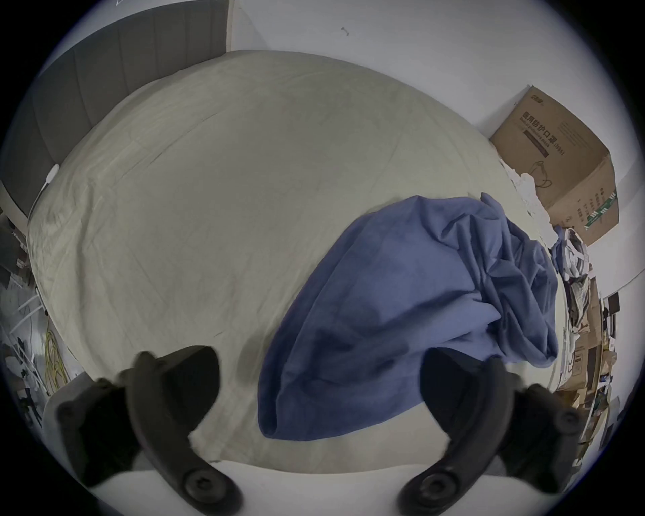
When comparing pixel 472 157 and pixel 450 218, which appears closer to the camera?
pixel 450 218

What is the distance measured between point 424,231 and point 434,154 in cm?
20.7

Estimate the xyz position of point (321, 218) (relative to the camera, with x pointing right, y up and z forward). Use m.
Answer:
(-0.001, 0.034, 0.158)

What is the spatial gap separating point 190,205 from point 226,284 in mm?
82

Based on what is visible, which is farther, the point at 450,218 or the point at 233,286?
the point at 450,218

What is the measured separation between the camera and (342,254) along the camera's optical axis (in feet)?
0.479

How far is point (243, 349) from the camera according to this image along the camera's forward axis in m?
0.109

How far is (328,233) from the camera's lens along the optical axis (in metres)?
0.154

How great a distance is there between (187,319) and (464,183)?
405mm

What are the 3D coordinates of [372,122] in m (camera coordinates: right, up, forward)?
(0.081, 0.224, 0.256)

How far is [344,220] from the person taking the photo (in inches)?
6.38

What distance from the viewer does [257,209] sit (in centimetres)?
14.9

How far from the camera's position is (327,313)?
125mm

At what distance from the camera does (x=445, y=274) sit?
15.8 centimetres

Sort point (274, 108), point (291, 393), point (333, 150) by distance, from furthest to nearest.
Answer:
point (274, 108)
point (333, 150)
point (291, 393)

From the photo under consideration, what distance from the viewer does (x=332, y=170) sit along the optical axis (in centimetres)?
18.4

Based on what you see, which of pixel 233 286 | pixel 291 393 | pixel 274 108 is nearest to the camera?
pixel 291 393

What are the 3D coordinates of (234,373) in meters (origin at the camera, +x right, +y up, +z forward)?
(-0.057, -0.074, 0.101)

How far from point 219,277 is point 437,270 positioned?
18.4 centimetres

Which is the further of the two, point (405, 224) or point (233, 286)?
point (405, 224)

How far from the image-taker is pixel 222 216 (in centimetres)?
14.0

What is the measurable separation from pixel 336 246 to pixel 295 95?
30.6 centimetres

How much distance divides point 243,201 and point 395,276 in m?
0.140
